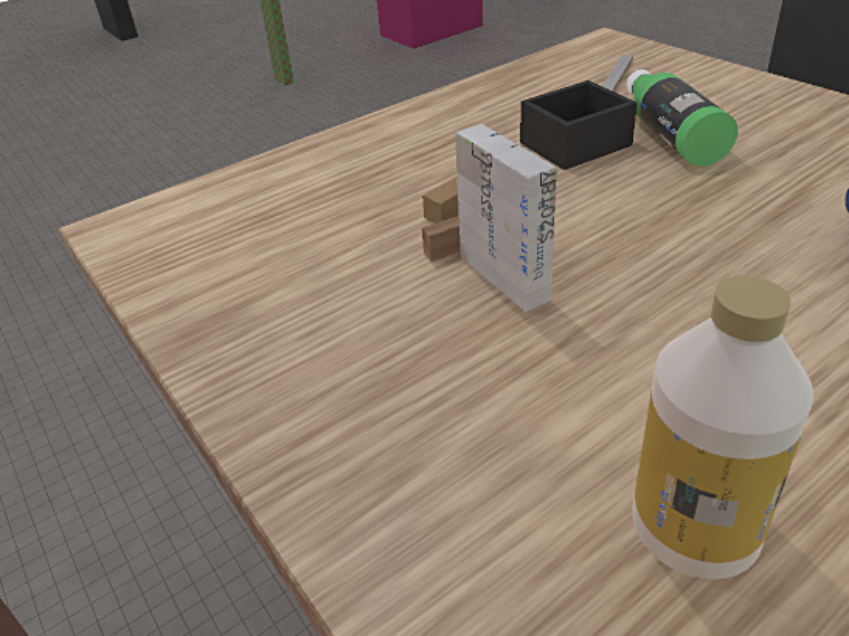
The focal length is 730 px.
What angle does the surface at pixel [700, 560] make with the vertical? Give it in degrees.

0 degrees

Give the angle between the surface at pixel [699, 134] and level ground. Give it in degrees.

89 degrees

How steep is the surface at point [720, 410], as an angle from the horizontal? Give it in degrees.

56 degrees

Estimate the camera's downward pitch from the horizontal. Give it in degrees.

40 degrees

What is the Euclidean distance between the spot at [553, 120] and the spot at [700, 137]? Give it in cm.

14.2cm

